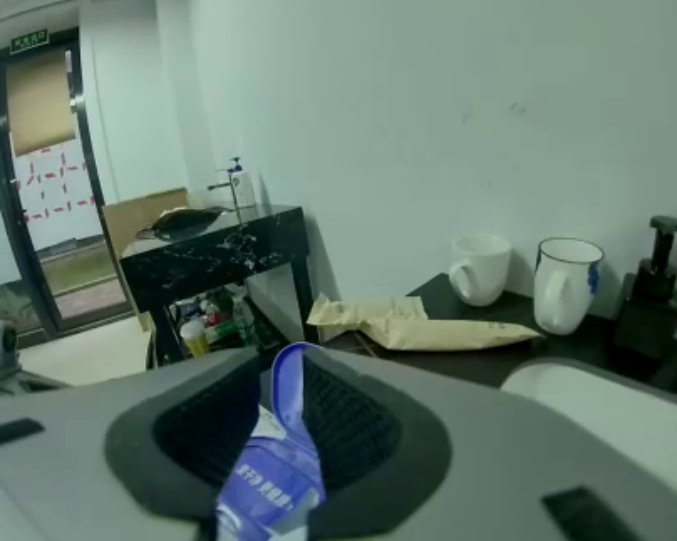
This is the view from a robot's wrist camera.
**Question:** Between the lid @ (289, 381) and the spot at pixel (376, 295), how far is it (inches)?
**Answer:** About 16.4 in, straight-line.

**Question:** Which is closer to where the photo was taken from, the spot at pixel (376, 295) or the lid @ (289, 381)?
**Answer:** The lid @ (289, 381) is in front.

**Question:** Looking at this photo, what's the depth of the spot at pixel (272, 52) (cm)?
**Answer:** 55.1 cm from the camera.

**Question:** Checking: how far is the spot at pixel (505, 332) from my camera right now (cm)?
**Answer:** 28.3 cm, roughly.

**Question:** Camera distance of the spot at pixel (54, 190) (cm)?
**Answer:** 110.1 cm or so.

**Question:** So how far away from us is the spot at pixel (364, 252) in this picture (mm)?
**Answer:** Estimated at 596 mm.

